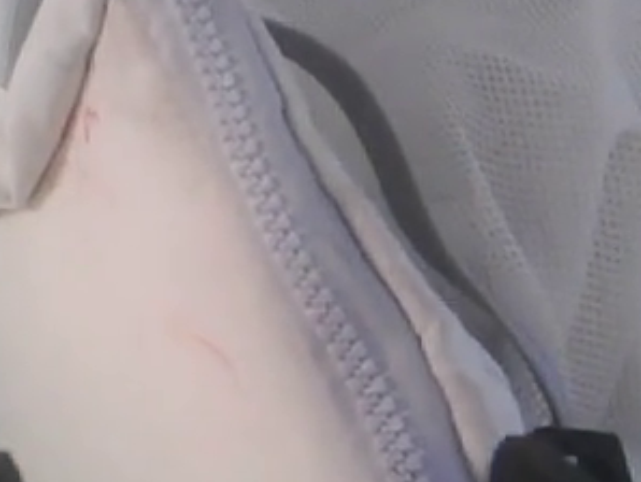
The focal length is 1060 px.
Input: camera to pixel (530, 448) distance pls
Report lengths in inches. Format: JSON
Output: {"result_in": 4.5}
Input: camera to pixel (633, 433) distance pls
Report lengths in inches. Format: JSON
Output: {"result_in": 10.9}
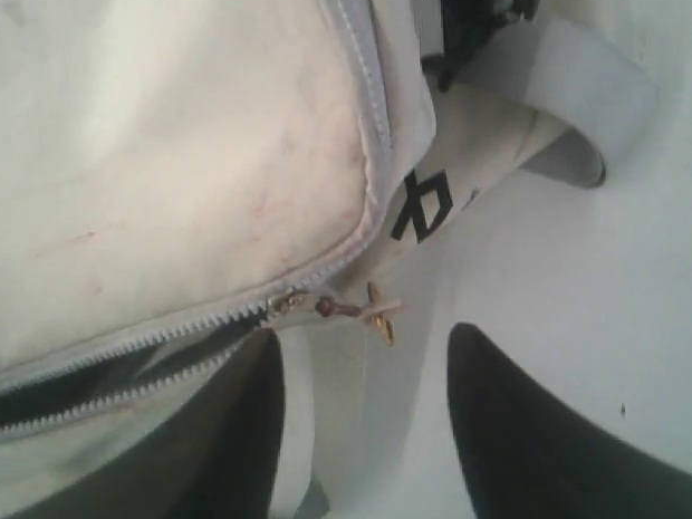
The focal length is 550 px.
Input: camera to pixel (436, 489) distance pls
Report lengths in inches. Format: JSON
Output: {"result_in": 10.1}
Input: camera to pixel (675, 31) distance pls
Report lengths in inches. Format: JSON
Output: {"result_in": 9.5}
